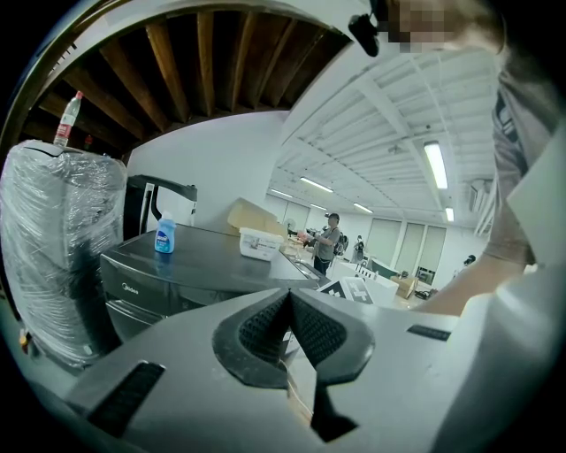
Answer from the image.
point <360, 143> distance to camera:
1.9 meters
point <230, 109> distance to camera:
1.2 meters
point <210, 152> distance to camera:
1.3 meters
point <376, 215> distance to camera:
4.8 meters
point <378, 188> distance to camera:
3.2 meters
point <332, 196> distance to camera:
4.9 meters
point <225, 213> depth from viewpoint:
1.5 meters
